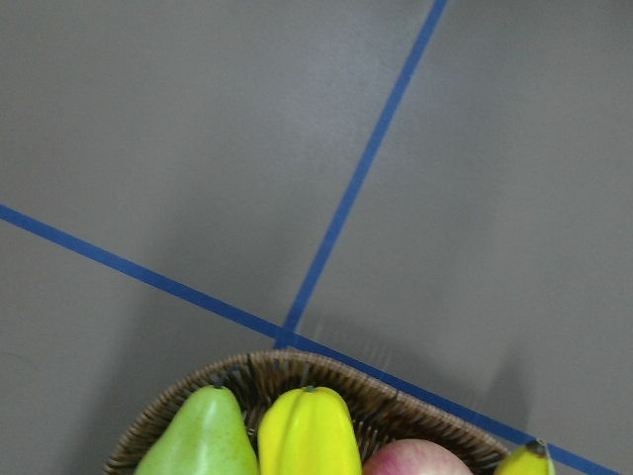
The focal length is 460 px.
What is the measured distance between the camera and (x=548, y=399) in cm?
35.6

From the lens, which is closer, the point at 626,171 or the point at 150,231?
the point at 150,231

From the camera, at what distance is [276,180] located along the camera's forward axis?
1.188ft

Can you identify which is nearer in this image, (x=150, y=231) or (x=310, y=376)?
(x=310, y=376)

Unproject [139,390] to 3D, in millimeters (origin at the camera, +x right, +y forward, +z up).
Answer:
(-130, 336, -114)

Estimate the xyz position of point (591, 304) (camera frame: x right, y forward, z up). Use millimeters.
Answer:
(222, 368, -55)

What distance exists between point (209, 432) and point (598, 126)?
0.389 m

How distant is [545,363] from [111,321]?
0.336 meters

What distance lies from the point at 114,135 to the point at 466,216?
28.7cm

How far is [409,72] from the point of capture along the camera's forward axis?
381 mm

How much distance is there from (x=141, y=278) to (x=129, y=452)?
120 millimetres

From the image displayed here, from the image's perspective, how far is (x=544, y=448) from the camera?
10.62 inches

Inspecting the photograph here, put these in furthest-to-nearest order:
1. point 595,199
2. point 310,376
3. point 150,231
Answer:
point 595,199, point 150,231, point 310,376

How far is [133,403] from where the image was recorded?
1.099ft

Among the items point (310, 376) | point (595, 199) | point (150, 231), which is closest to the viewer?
point (310, 376)

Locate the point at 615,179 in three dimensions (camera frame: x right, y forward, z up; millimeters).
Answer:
(251, 382, 47)

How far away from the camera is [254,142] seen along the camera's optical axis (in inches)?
14.36

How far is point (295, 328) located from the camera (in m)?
0.349

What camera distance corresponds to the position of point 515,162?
378 millimetres

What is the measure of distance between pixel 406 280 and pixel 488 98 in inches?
6.67

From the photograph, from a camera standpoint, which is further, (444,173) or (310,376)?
(444,173)

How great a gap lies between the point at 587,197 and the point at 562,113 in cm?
7.4

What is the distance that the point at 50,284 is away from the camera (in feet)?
1.118
